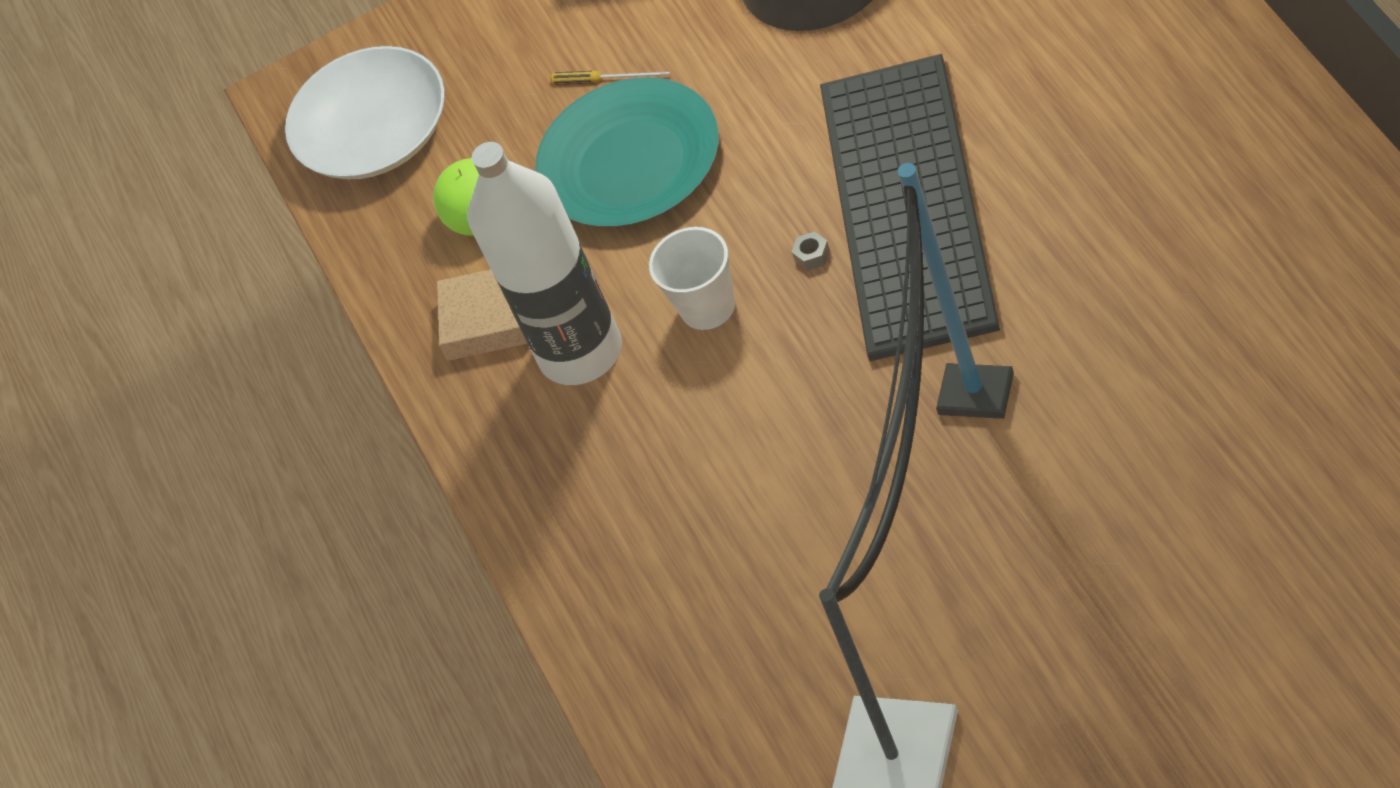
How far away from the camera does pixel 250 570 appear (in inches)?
155.48

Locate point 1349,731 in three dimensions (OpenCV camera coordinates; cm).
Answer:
(55.8, 29.0, 273.8)

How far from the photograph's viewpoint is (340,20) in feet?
14.650

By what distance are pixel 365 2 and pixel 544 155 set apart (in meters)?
1.232

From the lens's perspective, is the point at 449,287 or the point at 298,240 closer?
the point at 449,287

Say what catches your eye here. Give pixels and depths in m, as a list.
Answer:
- screwdriver (592, 76): 3.382 m
- plate (628, 150): 3.319 m

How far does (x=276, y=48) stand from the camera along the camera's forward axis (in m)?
4.465

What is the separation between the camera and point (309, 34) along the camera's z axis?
175.78 inches

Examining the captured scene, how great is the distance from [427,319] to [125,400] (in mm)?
1019

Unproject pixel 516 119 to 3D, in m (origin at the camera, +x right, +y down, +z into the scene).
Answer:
(-0.195, -0.292, 3.389)

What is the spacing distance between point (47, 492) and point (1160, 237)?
1661 mm

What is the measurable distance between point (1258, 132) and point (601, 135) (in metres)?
0.684

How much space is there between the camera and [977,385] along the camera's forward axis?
3.013 meters

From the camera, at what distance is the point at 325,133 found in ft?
11.268

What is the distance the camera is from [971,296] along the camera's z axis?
3084mm

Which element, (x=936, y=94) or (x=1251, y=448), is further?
(x=936, y=94)

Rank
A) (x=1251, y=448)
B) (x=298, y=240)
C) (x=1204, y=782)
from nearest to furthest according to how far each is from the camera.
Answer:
(x=1204, y=782) < (x=1251, y=448) < (x=298, y=240)

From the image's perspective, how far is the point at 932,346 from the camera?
3.079 meters
